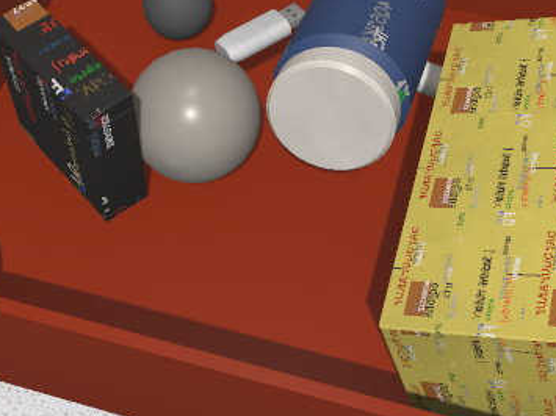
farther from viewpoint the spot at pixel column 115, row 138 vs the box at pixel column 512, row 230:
the spot at pixel column 115, row 138
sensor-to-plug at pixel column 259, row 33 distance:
18.8 inches
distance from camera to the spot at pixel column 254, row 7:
22.2 inches
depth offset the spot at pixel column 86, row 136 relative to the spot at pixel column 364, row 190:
-2.8 inches
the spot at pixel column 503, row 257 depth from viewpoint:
13.7 inches
